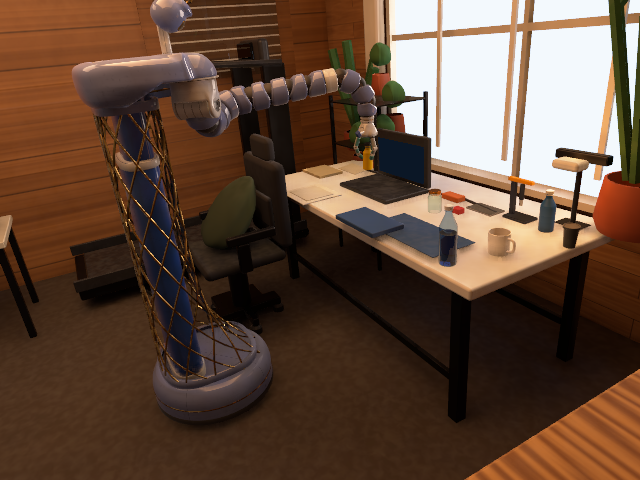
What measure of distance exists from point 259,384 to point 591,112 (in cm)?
207.4

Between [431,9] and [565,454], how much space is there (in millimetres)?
2844

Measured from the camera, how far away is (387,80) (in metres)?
3.203

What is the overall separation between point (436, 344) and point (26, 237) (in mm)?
3132

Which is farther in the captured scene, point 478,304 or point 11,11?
point 11,11

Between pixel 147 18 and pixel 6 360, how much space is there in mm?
2558

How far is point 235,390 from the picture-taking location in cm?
208.2

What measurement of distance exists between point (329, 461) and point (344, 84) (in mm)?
1549

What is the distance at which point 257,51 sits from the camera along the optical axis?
3314mm

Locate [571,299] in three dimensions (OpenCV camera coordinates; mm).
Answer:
(1180, 279, 2170)

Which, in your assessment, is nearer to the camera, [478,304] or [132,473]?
[132,473]

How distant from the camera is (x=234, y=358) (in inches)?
87.77

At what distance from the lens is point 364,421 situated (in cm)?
205.6

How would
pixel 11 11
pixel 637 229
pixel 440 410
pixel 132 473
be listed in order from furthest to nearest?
pixel 11 11, pixel 440 410, pixel 132 473, pixel 637 229

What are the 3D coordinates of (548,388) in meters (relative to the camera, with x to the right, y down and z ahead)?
(1.060, 0.689, 2.145)

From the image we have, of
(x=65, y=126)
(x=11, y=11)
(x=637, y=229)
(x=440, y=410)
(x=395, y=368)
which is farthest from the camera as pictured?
(x=65, y=126)

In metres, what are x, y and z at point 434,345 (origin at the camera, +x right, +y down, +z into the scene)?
(0.621, 0.573, 2.510)

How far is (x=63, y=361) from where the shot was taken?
2.667 metres

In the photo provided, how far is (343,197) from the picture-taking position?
8.727 ft

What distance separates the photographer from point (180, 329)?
199.1cm

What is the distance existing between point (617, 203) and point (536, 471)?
1.312 meters

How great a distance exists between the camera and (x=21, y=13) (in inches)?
123.25

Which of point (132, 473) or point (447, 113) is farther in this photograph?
point (447, 113)
